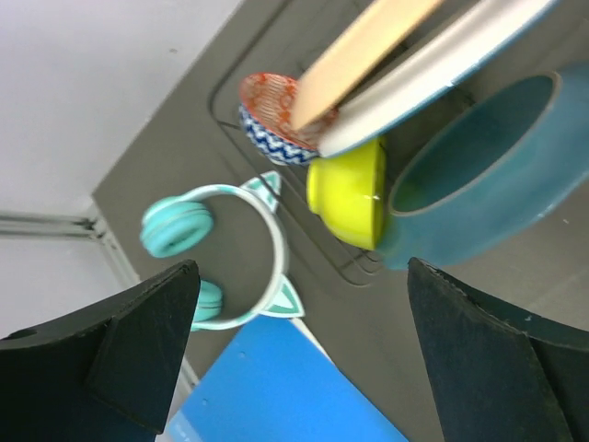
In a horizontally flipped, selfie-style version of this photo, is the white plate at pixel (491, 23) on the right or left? Left.
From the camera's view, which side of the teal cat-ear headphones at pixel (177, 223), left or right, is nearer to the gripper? Right.
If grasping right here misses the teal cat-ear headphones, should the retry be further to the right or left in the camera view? Left.
